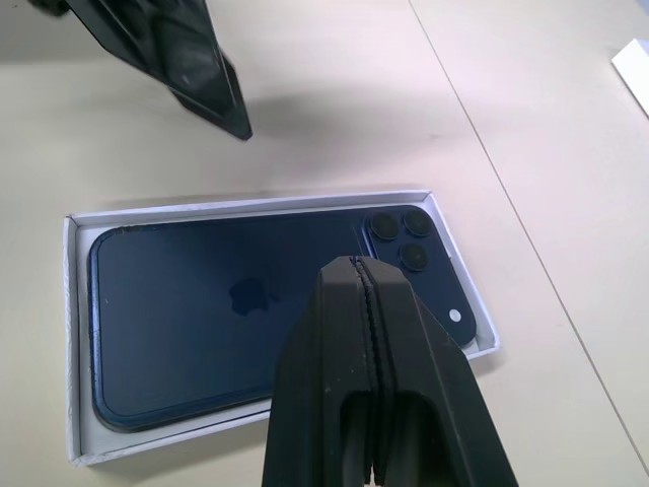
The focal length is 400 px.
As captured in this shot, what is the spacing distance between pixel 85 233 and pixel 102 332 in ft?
0.15

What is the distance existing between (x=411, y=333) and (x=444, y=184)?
0.20 metres

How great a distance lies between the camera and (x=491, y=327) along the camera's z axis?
20.7 centimetres

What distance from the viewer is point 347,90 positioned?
26.4 cm

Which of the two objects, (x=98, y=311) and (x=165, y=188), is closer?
(x=98, y=311)

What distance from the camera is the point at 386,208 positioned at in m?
0.21

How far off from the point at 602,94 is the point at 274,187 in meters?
0.34

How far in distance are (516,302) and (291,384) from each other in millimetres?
197

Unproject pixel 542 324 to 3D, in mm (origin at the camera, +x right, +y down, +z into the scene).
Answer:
(123, 45, 220)

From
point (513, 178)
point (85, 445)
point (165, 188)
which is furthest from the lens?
point (513, 178)

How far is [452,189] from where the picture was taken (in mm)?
249

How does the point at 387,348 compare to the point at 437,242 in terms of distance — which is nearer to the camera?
the point at 387,348

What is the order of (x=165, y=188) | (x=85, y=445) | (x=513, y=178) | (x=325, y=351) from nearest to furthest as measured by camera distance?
1. (x=325, y=351)
2. (x=85, y=445)
3. (x=165, y=188)
4. (x=513, y=178)

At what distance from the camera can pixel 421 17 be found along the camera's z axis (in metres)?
0.34

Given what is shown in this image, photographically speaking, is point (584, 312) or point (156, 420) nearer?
point (156, 420)

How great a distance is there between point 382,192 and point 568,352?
0.439ft

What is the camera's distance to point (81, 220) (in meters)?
0.15

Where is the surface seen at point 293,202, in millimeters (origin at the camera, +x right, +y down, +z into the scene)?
(-12, -20, 192)

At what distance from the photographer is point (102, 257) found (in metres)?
0.15

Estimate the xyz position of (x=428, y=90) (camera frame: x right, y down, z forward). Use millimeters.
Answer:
(80, -111, 291)

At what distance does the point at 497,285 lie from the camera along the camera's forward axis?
0.22 metres

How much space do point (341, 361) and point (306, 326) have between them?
10 mm

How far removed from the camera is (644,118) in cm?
36.0
